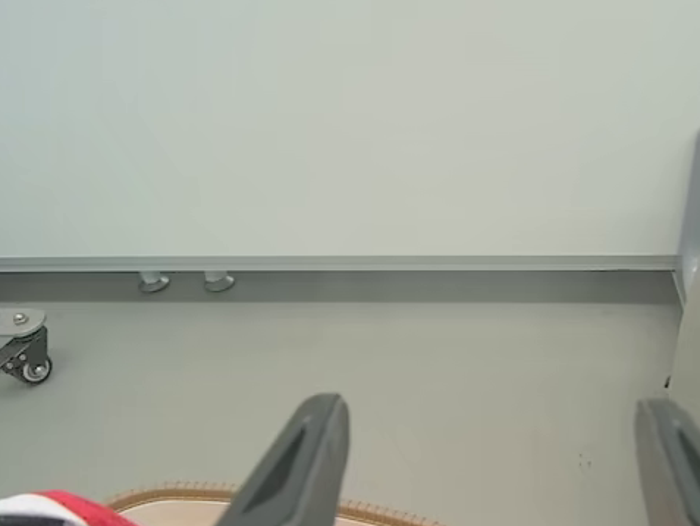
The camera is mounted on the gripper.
does the spot at (537,27) sit closer to the lens than the spot at (261,253) does
Format: JSON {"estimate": true}
does the spot at (84,156) sit closer to the lens than the spot at (407,8) does
Format: JSON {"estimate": false}
I want to know how far the spot at (151,16) is from the camera. (in millimetres) Format: JSON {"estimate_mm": 750}
how far away is the spot at (410,53) from the camera in this shot
(in millimetres) Format: JSON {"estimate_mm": 716}
Quick one: depth of the spot at (182,25), in millimetres? Format: JSON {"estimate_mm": 750}
Please give distance of the spot at (261,253) from the spot at (84,156). (in millimetres) Format: JSON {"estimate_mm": 211}
Tell me how far it is between the spot at (151,16) and the spot at (410,53). (in millimetres) Format: JSON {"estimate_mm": 247}
